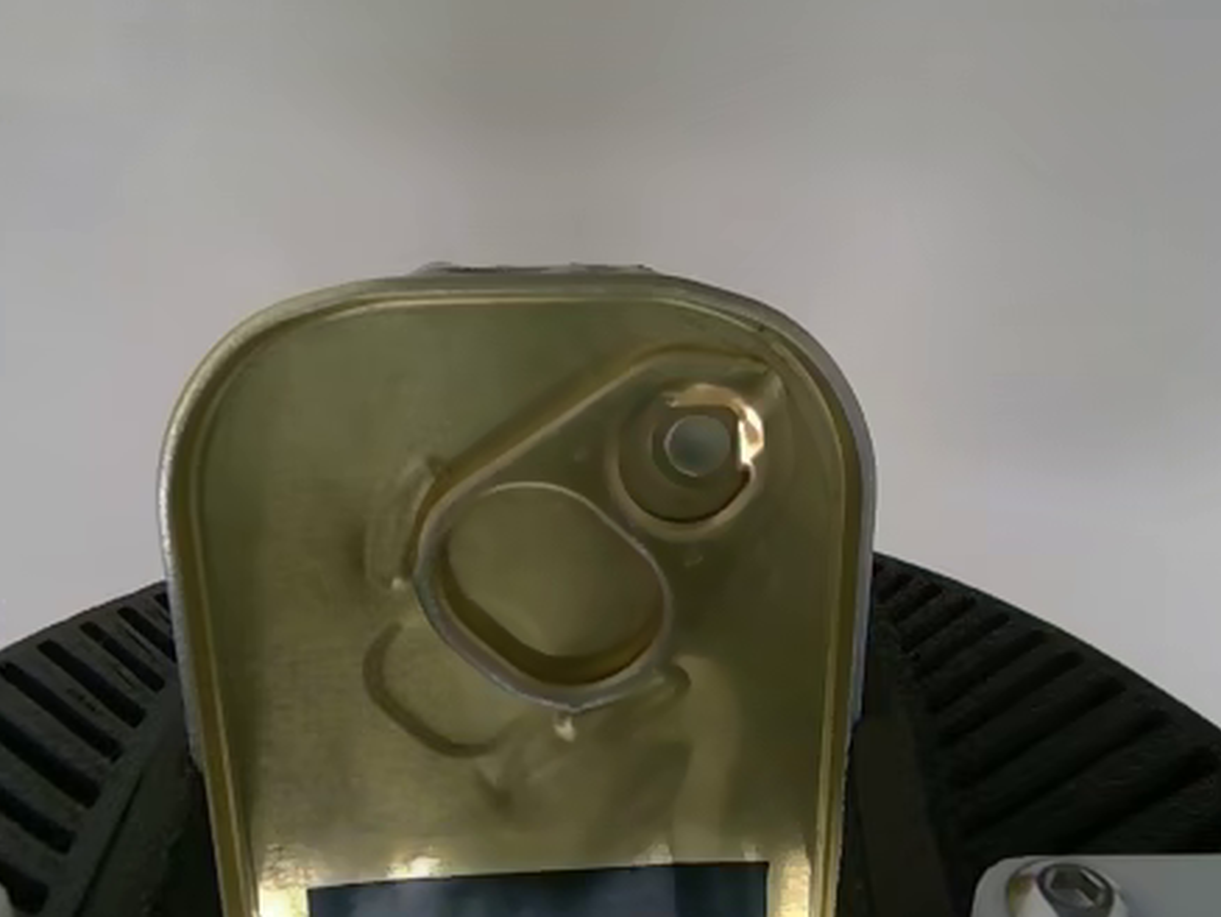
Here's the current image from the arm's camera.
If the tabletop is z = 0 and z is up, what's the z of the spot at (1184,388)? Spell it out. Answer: zero centimetres
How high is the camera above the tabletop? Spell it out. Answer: twenty-five centimetres
